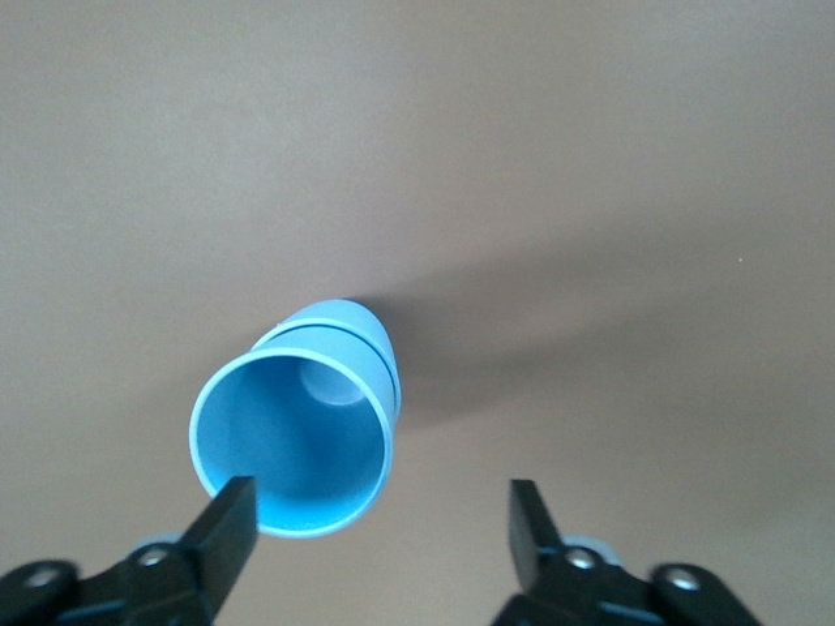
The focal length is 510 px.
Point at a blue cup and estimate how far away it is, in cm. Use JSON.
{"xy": [268, 423], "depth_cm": 25.8}
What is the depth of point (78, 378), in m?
0.346
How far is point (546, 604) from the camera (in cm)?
9.0
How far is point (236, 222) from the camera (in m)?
0.327
